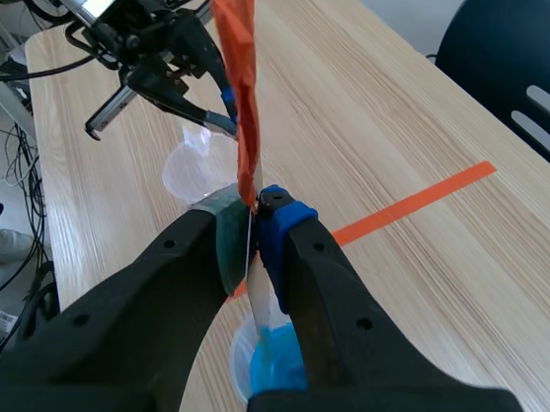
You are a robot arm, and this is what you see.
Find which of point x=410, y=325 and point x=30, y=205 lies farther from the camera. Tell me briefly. Out of point x=410, y=325 and point x=30, y=205, the one further from the camera is point x=30, y=205.
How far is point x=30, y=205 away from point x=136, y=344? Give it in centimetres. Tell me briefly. The real-world distance between point x=30, y=205 and point x=136, y=344 is approximately 155.3 centimetres.
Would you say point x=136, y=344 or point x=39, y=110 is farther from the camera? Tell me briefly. Of point x=136, y=344 and point x=39, y=110, the more distant from the viewpoint is point x=39, y=110.
